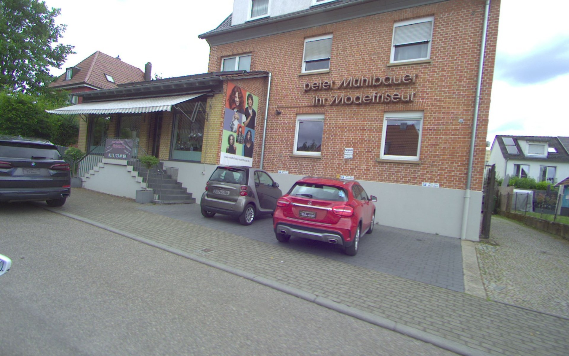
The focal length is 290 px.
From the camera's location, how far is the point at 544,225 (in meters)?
13.0

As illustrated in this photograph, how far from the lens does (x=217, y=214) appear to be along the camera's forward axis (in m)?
8.26

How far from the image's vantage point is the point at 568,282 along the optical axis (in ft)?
18.8

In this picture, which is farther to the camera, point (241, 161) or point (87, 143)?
point (87, 143)

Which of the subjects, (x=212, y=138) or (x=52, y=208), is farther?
(x=212, y=138)

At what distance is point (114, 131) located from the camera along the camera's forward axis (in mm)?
14269

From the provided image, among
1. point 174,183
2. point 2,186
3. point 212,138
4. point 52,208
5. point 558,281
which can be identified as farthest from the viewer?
point 174,183

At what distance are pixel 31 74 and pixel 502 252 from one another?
3295 cm

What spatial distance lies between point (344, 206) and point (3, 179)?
7332 millimetres

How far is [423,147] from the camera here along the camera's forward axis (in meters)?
9.65

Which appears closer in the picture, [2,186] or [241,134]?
[2,186]

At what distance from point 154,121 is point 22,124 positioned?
267 inches

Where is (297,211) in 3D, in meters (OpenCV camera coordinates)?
(0.24, 0.49, 5.89)

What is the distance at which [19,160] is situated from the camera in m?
6.50

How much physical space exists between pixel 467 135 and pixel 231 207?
7.44m

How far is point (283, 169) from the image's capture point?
12275 mm

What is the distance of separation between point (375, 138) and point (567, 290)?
6.43m

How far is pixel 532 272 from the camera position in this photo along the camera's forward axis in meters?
6.31

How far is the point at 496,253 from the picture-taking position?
7620 millimetres

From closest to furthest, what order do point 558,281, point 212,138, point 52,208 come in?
point 558,281
point 52,208
point 212,138

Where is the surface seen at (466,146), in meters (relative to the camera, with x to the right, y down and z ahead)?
(5.58, -1.17, 9.07)

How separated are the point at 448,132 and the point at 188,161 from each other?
1099 cm

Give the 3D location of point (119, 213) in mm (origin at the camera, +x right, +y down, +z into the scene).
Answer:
(-4523, 725, 7953)
